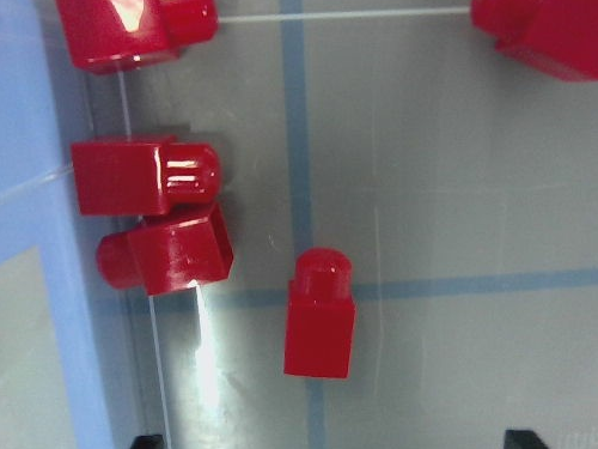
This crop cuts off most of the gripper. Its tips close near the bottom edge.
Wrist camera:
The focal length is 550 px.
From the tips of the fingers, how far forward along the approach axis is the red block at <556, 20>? 6.5 centimeters
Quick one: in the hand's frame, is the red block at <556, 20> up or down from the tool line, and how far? up 13.7 centimeters
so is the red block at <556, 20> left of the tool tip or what nope
